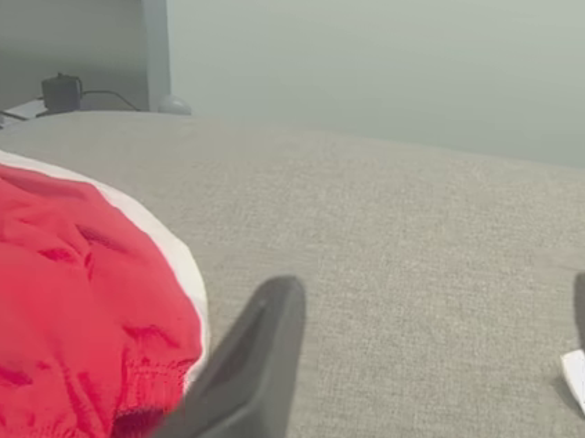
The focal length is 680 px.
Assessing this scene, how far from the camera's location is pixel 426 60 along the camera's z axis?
29.44 inches

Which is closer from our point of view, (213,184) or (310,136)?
(213,184)

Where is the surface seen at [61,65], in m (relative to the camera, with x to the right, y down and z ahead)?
(-0.520, -0.353, 1.737)

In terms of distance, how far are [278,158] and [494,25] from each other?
38.7 cm

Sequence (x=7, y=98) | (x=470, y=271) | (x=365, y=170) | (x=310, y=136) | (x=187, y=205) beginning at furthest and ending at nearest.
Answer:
(x=7, y=98) → (x=310, y=136) → (x=365, y=170) → (x=187, y=205) → (x=470, y=271)

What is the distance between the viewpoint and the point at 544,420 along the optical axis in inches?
9.42

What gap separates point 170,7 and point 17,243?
1.848 ft

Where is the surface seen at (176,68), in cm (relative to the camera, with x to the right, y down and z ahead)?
(-13.0, -17.4, 84.5)

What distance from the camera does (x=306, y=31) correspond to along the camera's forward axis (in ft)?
2.54

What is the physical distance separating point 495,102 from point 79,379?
627mm

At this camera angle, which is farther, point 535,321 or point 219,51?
point 219,51

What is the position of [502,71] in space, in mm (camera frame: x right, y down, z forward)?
(230, -165, 728)

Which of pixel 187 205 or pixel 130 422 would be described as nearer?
pixel 130 422

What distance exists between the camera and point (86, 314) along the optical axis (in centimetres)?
25.2

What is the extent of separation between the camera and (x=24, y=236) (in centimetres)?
30.8

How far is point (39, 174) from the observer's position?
38.8cm

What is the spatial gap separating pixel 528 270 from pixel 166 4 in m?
0.61

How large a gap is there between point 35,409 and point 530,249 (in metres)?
0.24

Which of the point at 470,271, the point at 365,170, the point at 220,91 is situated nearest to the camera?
the point at 470,271

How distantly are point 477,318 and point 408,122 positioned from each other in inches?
20.72

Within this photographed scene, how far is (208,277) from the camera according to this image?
31.9 cm

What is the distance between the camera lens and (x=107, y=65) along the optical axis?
175.4 centimetres

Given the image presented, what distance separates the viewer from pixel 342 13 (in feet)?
2.47
